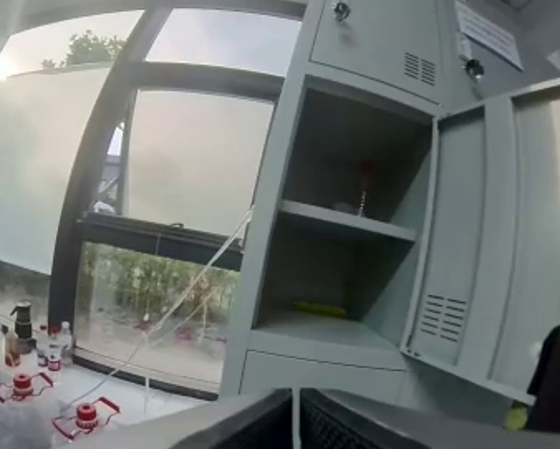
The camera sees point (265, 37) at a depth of 1252 millimetres.
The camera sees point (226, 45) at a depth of 1243 millimetres.
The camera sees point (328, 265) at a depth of 762 millimetres.
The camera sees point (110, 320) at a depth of 1035 millimetres.
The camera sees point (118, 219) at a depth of 1058 millimetres.
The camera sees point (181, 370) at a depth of 1020 millimetres.
